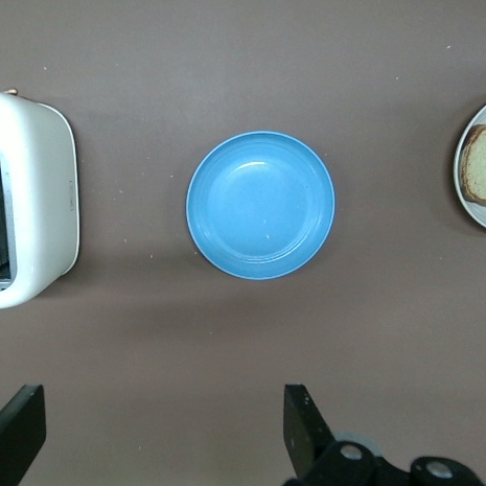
Prompt: Is nudging the white toaster to the right in the camera frame the way to close the gap between it and the gripper?
Response: Yes

Prompt: Is the white toaster neither right of the centre nor in the exact middle of the photo?
Response: Yes

